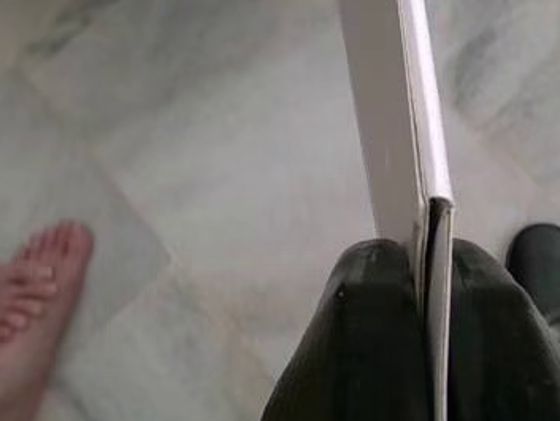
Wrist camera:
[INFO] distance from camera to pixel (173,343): 28.4 inches
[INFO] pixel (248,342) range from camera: 27.3 inches
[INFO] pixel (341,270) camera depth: 3.1 inches
